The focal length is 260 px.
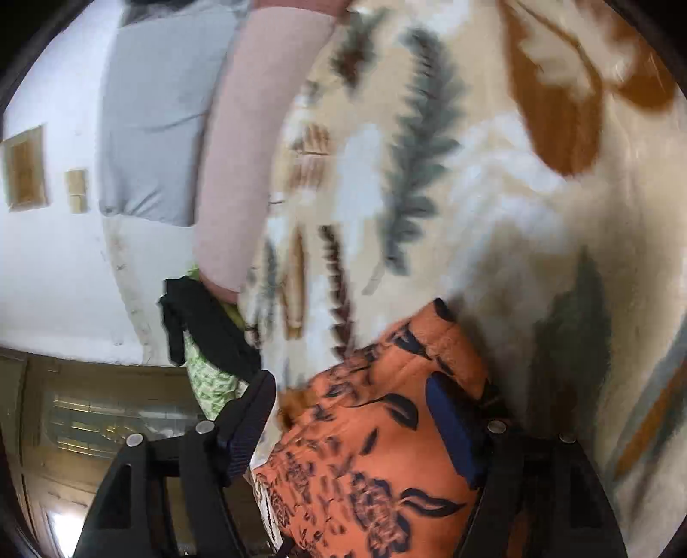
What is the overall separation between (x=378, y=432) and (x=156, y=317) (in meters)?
1.300

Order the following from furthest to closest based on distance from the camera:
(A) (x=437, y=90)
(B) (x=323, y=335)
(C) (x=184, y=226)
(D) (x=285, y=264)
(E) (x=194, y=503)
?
(C) (x=184, y=226)
(D) (x=285, y=264)
(B) (x=323, y=335)
(A) (x=437, y=90)
(E) (x=194, y=503)

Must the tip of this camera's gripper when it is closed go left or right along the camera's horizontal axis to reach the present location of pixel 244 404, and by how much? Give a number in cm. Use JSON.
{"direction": "left", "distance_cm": 4.0}

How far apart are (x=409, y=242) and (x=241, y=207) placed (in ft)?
1.363

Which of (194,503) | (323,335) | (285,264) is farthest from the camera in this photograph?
(285,264)

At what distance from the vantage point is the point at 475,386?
9.8 centimetres

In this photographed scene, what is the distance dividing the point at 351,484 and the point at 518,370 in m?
0.140

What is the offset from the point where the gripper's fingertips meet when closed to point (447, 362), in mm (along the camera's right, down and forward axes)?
(44, -9, -18)

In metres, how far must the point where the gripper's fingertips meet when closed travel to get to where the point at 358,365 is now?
0.042

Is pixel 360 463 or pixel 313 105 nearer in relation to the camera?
pixel 360 463

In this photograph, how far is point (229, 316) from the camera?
64.8 cm

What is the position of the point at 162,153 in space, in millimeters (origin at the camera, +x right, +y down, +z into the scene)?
(-431, -345, 426)

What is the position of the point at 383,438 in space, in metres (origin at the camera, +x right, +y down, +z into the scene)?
(0.020, 0.078, 0.137)

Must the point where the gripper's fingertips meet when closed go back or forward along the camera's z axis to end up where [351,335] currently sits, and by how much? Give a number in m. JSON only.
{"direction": "forward", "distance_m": 0.095}

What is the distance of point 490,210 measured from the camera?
107 millimetres

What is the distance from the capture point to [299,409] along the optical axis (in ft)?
0.892

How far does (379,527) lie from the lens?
0.122 meters

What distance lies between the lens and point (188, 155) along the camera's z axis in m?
0.448

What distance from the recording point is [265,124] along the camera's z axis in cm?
34.5

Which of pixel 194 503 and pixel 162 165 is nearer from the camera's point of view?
pixel 194 503

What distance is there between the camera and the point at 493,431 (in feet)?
0.226

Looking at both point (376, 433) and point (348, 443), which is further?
point (348, 443)

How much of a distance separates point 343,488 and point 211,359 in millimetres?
569

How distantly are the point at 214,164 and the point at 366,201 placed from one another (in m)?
0.401

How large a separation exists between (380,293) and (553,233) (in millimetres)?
126

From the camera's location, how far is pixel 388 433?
13.3cm

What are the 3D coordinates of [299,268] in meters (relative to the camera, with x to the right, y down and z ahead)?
(-0.064, -0.045, 0.347)
